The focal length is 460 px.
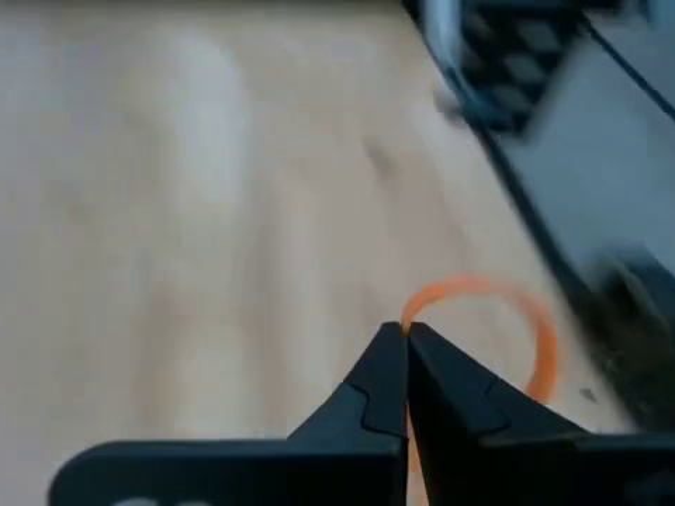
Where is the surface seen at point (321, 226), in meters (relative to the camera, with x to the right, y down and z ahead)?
(-0.009, -0.015, 0.269)

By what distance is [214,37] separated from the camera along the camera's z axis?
37.9cm

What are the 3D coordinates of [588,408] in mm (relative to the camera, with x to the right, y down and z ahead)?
(124, 77, 218)

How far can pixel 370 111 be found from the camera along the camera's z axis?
1.126 feet

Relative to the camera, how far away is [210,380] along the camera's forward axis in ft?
0.68

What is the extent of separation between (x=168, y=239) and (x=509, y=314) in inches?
7.55

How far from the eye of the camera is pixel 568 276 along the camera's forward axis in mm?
269

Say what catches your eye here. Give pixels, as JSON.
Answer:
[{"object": "orange band", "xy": [488, 316]}]

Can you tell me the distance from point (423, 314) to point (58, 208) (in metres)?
0.21

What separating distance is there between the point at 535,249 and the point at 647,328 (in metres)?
0.09

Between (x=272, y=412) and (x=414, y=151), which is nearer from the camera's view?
(x=272, y=412)

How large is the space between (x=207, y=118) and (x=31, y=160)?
107 millimetres

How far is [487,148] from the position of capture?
0.33 meters

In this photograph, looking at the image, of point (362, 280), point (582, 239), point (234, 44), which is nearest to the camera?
point (362, 280)

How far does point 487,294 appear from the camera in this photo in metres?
0.25

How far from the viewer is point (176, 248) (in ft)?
0.82

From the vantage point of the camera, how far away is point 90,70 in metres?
0.33

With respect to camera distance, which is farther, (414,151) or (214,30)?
(214,30)
